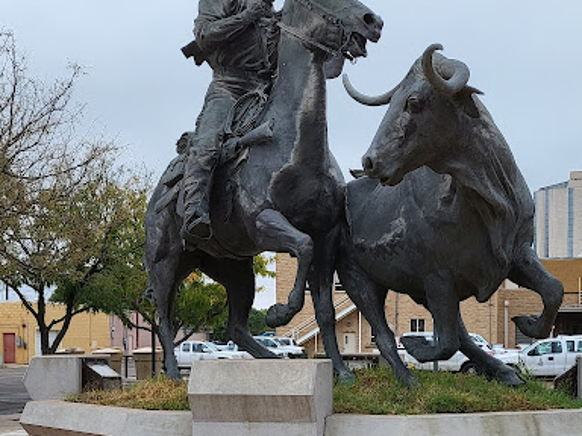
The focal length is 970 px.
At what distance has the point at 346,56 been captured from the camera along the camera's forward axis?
735cm

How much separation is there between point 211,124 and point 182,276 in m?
1.66

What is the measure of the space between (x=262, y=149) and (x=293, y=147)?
283 millimetres

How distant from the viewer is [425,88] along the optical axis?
6366 mm

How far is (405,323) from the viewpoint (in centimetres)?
4279

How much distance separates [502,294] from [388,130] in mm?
38115

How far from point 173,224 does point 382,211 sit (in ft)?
6.66

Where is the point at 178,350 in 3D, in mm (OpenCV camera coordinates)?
(-3832, 4505, 32928)

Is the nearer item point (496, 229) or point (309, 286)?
point (496, 229)

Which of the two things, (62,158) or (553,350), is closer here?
(62,158)

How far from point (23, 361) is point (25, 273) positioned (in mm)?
43609

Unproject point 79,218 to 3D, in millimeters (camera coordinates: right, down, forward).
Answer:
(-4518, 16, 20800)

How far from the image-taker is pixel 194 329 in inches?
1177

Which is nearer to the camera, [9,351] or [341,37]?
[341,37]

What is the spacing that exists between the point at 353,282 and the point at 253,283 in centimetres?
161

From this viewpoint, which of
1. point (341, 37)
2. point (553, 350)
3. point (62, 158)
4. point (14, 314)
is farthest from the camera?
point (14, 314)

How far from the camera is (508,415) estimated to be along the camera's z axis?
6230 millimetres

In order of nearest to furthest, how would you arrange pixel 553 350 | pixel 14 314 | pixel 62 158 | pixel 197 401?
1. pixel 197 401
2. pixel 62 158
3. pixel 553 350
4. pixel 14 314

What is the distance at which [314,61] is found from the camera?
295 inches

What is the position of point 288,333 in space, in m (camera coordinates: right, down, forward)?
(-0.10, 5.18, 43.19)

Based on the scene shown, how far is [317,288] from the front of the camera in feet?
25.1

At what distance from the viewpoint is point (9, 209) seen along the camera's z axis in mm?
16635

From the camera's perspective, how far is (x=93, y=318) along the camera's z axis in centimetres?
5902
